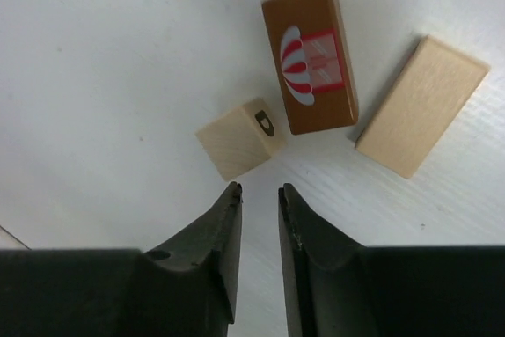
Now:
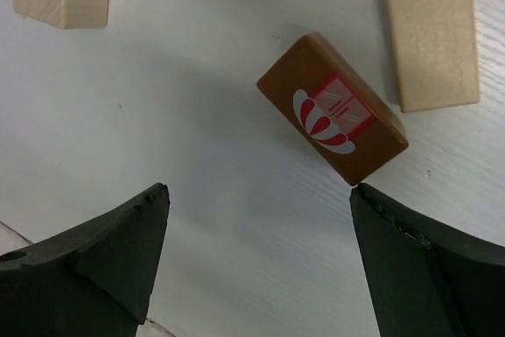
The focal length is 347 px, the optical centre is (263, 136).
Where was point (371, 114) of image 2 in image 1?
moved
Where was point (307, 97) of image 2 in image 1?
moved
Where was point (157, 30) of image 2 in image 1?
[183, 75]
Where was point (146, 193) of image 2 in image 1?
on the gripper
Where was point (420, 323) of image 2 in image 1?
on the gripper
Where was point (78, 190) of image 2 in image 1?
[91, 211]
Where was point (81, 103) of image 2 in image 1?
[104, 131]
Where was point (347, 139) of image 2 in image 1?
moved
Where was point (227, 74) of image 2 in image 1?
hidden
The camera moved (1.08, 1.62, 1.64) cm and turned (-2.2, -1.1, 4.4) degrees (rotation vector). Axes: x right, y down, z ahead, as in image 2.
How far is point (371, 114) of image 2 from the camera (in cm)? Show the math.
Same point in image 1: it moved, so can't triangulate
Depth by eye ≈ 12.9 cm
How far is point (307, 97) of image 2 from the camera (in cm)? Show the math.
Same point in image 1: it moved, so can't triangulate
Depth by eye ≈ 13.5 cm
